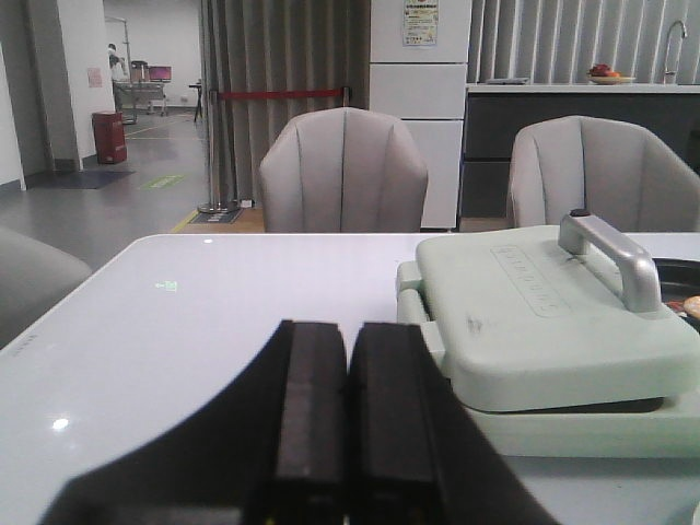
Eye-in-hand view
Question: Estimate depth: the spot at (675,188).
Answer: 1.32 m

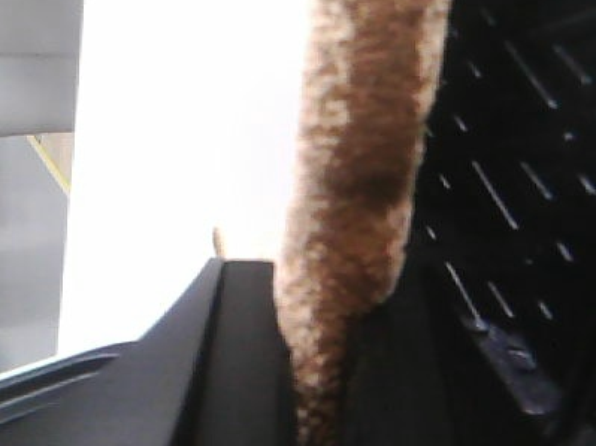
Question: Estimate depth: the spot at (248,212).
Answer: 0.13 m

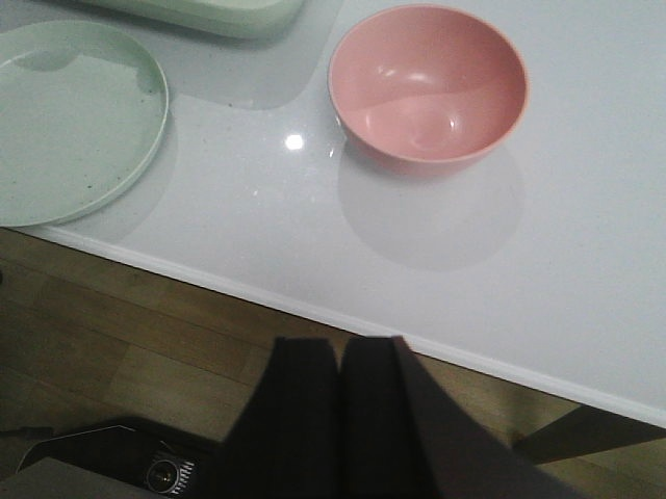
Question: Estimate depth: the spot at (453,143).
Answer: 0.37 m

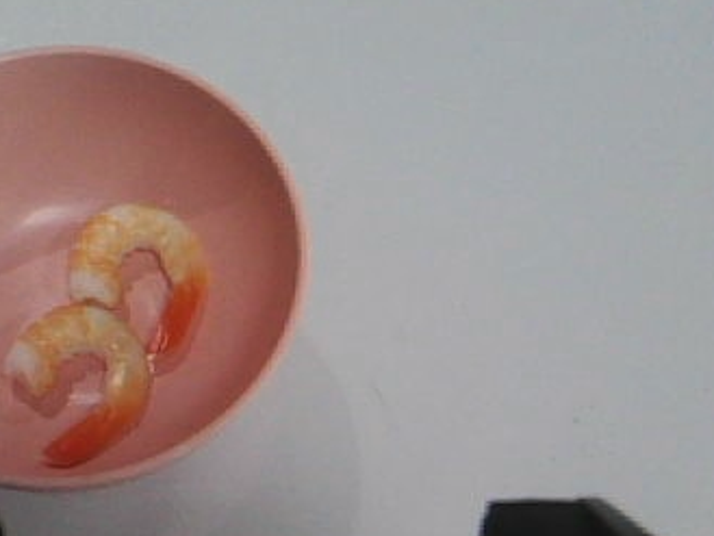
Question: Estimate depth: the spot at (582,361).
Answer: 0.36 m

